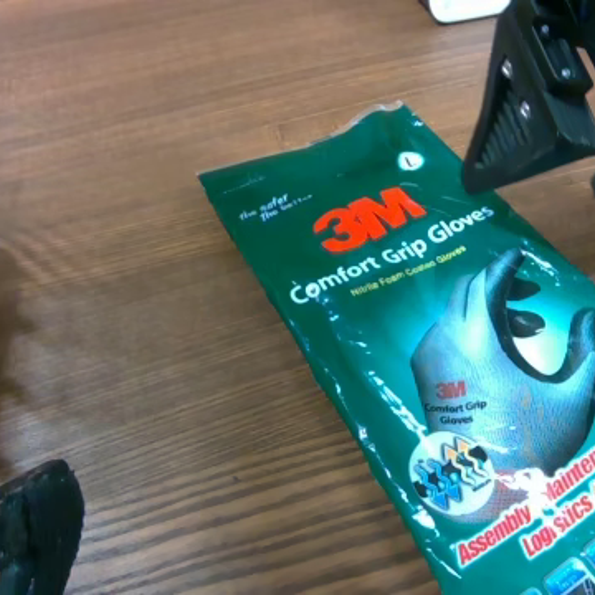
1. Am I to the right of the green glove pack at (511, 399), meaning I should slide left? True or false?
False
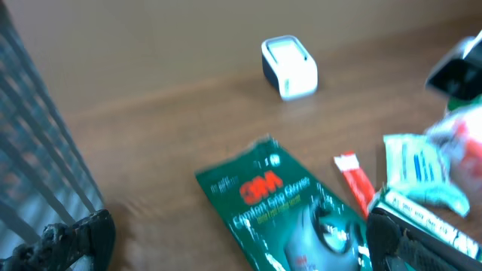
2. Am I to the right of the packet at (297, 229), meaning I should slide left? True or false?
False
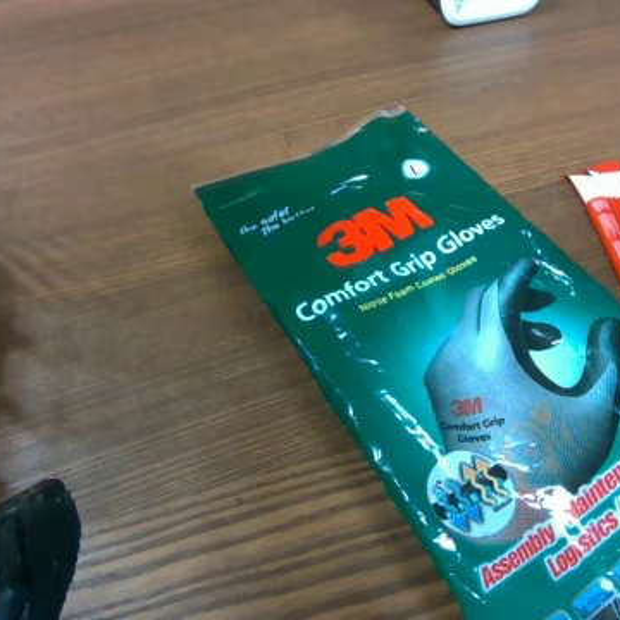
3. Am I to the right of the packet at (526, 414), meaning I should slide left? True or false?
False
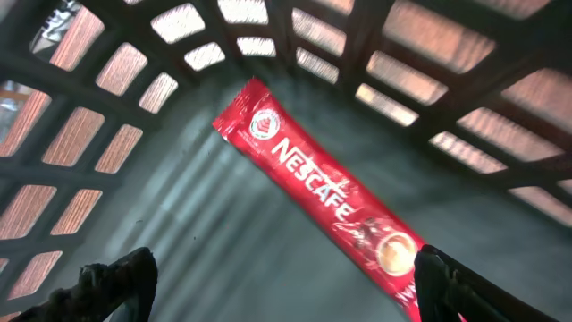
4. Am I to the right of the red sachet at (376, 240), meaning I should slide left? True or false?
False
